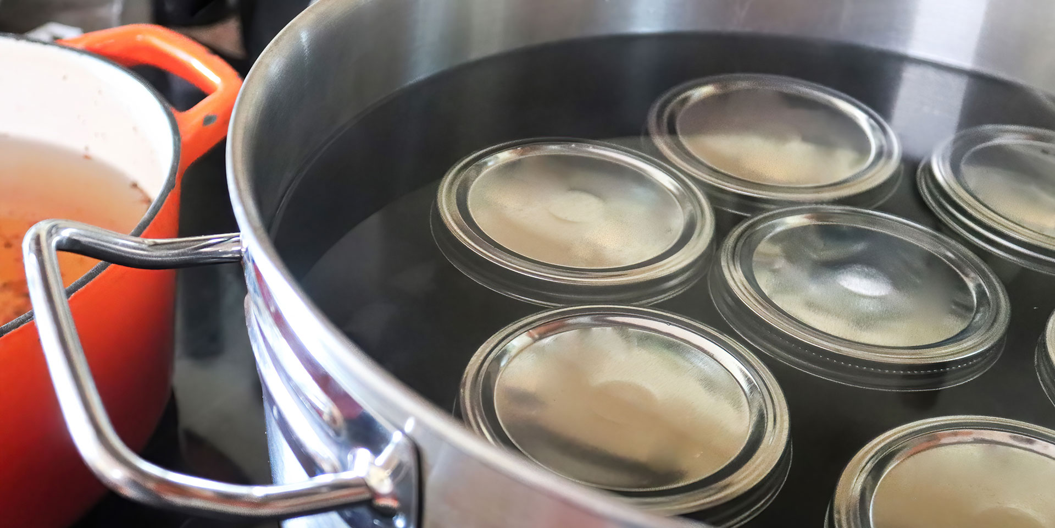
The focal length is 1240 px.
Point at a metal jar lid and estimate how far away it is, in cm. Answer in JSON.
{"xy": [862, 298], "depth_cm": 30.4}
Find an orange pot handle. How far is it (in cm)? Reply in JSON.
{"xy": [178, 65], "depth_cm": 36.5}
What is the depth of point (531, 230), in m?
0.32
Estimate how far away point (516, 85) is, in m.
0.37
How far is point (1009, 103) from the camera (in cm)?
37.2
